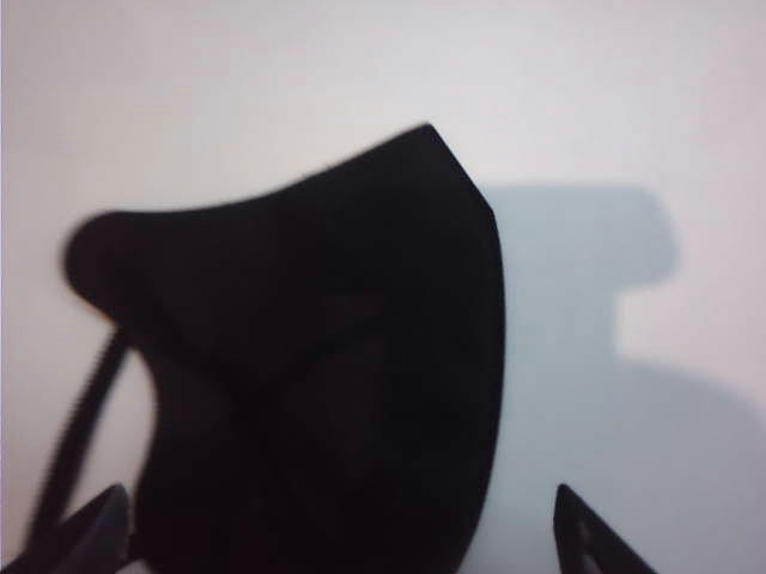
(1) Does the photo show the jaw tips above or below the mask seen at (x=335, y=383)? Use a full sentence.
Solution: In the photo, the jaw tips are below the mask seen at (x=335, y=383).
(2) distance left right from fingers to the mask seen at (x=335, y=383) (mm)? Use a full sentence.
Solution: Compared with the fingertips, the mask seen at (x=335, y=383) sits off to the side by 5 mm to the left.
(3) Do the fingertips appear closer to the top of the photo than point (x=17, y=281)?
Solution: No.
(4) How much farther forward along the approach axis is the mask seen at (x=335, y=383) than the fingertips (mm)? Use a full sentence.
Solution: Moving straight along its axis, the tool tip reaches the level of the mask seen at (x=335, y=383) after 40 mm.
